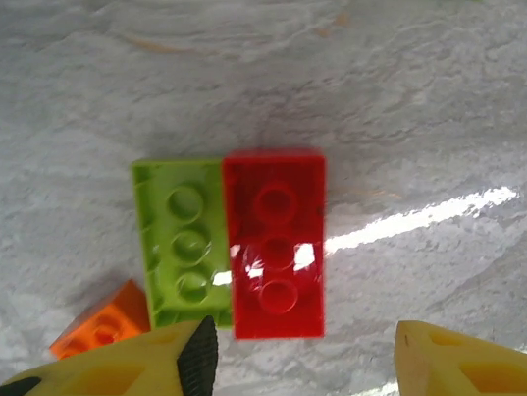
From the wrist cam's point of view, where is the green brick located at (178, 194) relative to the gripper's aim, horizontally and vertically (m)? Just the number. Positive means left and up. -> 0.043, 0.015
How far are you from the orange brick located at (119, 316)? Measure from the fingertips. (Unit: m) Just the number. -> 0.077
Sideways move to line up with the red lego located at (274, 187), please. (Unit: m) Just the number. Count left as positive. -> 0.009
What's the approach distance from the fingertips to the red lego located at (274, 187) (m)? Just the number. -> 0.041
